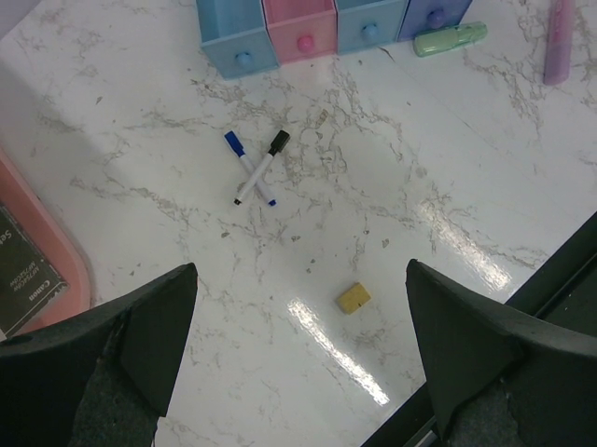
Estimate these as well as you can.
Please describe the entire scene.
A white, marble-patterned surface holds two crossed markers and a small tan block, with a row of blue and pink bins at the top edge. A green translucent object and a pinkish-purple object lie toward the upper right, and part of a pink container holding a dark item is visible at the left. Two dark gripper fingers extend into view from the bottom of the picture.
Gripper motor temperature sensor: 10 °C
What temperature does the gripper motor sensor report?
It reports 10 °C.
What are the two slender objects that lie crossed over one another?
They are two markers with white barrels, one with a blue cap and the other with a black cap.
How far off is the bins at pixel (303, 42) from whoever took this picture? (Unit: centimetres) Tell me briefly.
Somewhere near 41.3 cm.
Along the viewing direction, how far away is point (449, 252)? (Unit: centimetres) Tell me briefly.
Depth: 41.5 cm.
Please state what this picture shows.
The picture shows a marble-patterned surface seen from above, with two dark gripper fingers in the foreground and several small items and colored bins on the surface.
